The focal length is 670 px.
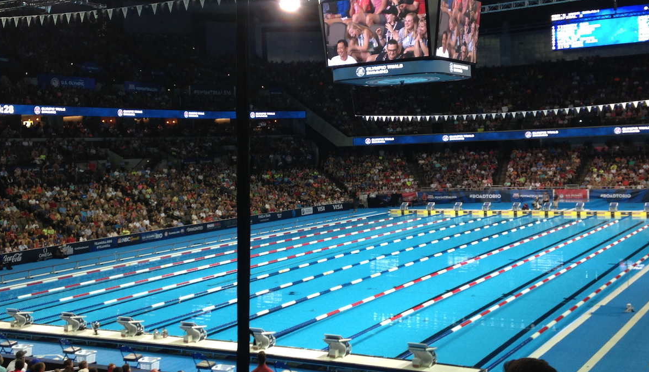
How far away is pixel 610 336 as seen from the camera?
1300cm

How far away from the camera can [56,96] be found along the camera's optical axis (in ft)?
108

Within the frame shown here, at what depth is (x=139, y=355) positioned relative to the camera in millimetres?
12518

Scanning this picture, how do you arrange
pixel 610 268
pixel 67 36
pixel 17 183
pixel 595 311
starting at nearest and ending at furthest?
pixel 595 311 < pixel 610 268 < pixel 17 183 < pixel 67 36

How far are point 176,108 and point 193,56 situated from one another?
691cm

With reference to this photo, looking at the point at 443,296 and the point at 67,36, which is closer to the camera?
the point at 443,296

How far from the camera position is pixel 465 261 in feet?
73.6

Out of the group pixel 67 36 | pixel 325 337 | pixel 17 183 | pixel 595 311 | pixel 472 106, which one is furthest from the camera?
pixel 472 106

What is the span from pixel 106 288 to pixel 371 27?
468 inches

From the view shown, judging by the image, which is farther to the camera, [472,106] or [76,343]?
[472,106]

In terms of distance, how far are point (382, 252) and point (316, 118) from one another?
79.0ft

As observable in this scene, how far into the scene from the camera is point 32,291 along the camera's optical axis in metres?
19.0

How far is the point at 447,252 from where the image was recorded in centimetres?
2451

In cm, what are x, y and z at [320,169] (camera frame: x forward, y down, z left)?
(4652, -118, 27)

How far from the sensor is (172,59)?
1686 inches

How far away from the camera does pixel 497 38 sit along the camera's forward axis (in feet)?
163

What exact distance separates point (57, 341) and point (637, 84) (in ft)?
130

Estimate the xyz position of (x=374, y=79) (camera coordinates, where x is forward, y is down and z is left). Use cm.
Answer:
(2397, -379, -175)

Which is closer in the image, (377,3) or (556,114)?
(377,3)

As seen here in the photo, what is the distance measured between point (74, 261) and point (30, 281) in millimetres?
3928

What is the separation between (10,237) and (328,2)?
1434 cm

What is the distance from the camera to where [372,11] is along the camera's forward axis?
22.2 m

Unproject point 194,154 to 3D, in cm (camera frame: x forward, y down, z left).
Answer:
(4041, -193, 793)
